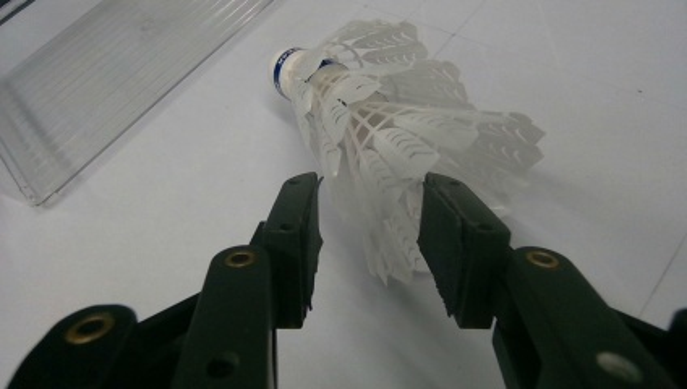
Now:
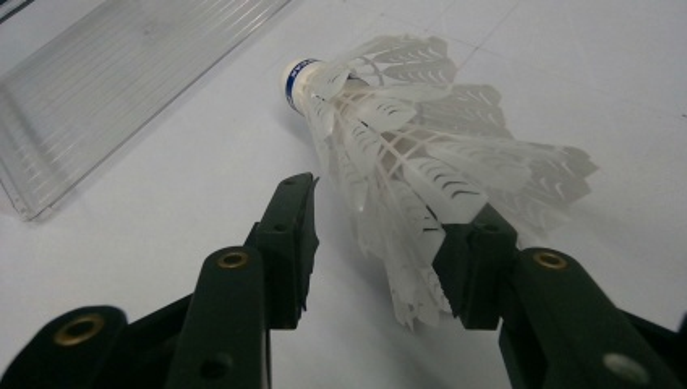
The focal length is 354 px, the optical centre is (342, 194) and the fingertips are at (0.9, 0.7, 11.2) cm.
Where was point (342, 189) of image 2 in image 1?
[321, 159]
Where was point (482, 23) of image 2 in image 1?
[458, 11]
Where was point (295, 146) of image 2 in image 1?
[284, 129]
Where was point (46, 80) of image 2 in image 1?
[48, 76]
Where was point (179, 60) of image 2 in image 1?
[174, 54]
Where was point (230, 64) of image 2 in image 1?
[223, 56]
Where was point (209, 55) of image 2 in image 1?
[203, 49]
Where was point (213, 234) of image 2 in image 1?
[209, 213]
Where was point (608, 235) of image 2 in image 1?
[566, 200]
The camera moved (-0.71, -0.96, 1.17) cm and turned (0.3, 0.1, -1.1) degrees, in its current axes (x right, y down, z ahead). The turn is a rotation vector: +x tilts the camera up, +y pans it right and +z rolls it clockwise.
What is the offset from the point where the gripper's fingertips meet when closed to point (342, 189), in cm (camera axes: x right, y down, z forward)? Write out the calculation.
In image 1: (321, 159)
Lens distortion: small
Without the rotation = (321, 159) rotated by (-0.3, -0.1, 1.1) degrees = (321, 160)
Parallax in y = 160 - 189 = -29 px
Pixels from centre = 160 - 194 = -34 px
Depth = (focal length × move down - pixels from centre × move ahead) / parallax = (354 × (-0.96) - (-34) × 1.17) / (-29) = (-339.84 - (-39.78)) / (-29) = -300.06 / (-29) = 10.3 cm
Right of the camera = (x - centre x) × depth / focal length = (342 - 342) × 10.3 / 354 = 0.0 cm
Down from the camera = (y - centre y) × depth / focal length = (189 - 194) × 10.3 / 354 = -0.1 cm
From the fingertips = (right, down, depth) - fingertips = (0.0, -0.1, 10.3) - (0.9, 0.7, 11.2) = (-0.9, -0.8, -0.9) cm
Would the fingertips close on that exact spot? maybe
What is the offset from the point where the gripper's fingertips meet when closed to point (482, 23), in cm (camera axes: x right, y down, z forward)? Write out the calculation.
In image 1: (458, 11)
Lens distortion: small
Without the rotation = (458, 11) rotated by (-0.3, -0.1, 1.1) degrees = (460, 16)
Parallax in x = 460 - 482 = -22 px
Pixels from centre = 460 - 342 = 118 px
Depth = (focal length × move right - pixels from centre × move ahead) / parallax = (354 × (-0.71) - 118 × 1.17) / (-22) = (-251.34 - 138.06) / (-22) = -389.4 / (-22) = 17.7 cm
Right of the camera = (x - centre x) × depth / focal length = (482 - 342) × 17.7 / 354 = 7.0 cm
Down from the camera = (y - centre y) × depth / focal length = (23 - 194) × 17.7 / 354 = -8.5 cm
From the fingertips = (right, down, depth) - fingertips = (7.0, -8.5, 17.7) - (0.9, 0.7, 11.2) = (6.1, -9.2, 6.5) cm
Would the fingertips close on that exact spot? no
